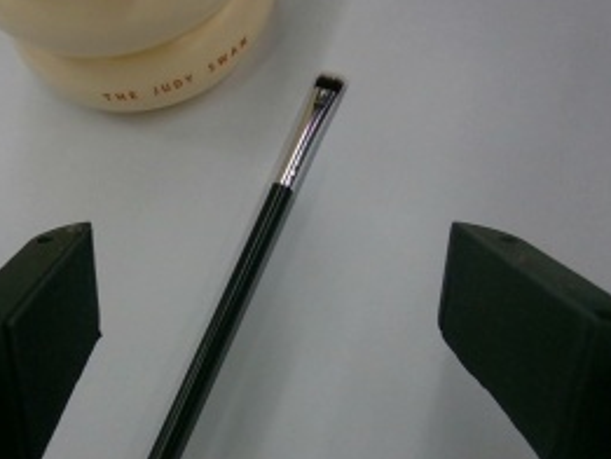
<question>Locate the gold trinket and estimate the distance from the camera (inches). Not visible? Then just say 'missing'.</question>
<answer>missing</answer>
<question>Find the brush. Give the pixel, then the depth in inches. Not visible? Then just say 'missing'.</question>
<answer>(244, 277), 6.6 inches</answer>
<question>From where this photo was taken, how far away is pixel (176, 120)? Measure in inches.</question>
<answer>7.4</answer>
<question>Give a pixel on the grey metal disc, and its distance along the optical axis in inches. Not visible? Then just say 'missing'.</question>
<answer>missing</answer>
